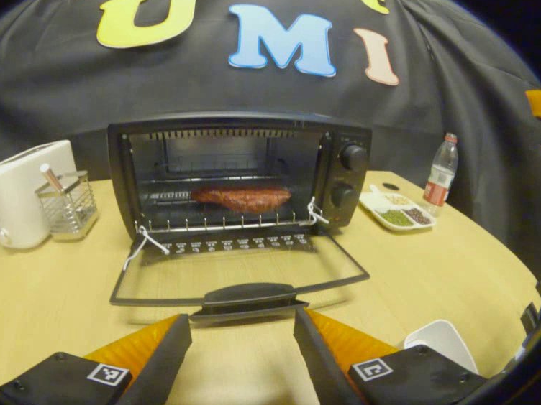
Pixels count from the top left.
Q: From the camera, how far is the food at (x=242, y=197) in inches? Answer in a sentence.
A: The distance between the lens and the food at (x=242, y=197) is 12.2 inches.
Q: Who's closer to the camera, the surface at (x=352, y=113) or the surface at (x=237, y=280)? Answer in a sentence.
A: Depth-wise, of the surface at (x=352, y=113) and the surface at (x=237, y=280), the nearer is the surface at (x=237, y=280).
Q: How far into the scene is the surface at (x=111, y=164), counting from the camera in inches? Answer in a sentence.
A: The surface at (x=111, y=164) lies at roughly 9.1 inches from the camera.
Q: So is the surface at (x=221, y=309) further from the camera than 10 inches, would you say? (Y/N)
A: N
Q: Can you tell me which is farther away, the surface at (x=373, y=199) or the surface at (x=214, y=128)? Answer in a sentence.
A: Comparing the surface at (x=373, y=199) with the surface at (x=214, y=128), the object at greater depth is the surface at (x=373, y=199).
